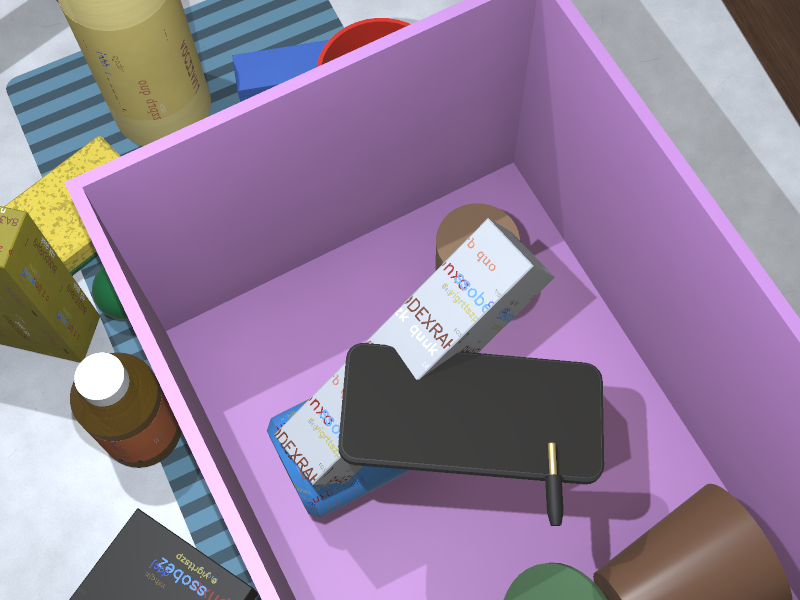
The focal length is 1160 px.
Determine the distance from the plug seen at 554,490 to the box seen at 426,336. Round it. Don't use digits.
Eleven centimetres.
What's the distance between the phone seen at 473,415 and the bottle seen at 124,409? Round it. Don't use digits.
Twenty-two centimetres.
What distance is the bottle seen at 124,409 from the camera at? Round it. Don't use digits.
Seventy-one centimetres.
